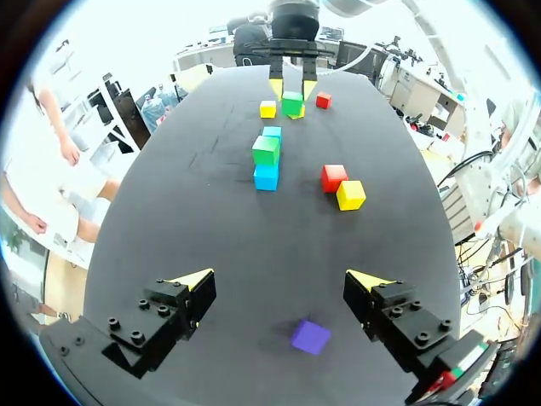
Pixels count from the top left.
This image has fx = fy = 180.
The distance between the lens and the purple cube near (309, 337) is 13.5 cm.
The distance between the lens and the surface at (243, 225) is 23.6 cm.
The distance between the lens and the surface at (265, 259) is 21.0 cm.
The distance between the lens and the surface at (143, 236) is 23.1 cm.
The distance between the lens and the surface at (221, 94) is 46.6 cm.
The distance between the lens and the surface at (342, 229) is 22.5 cm.
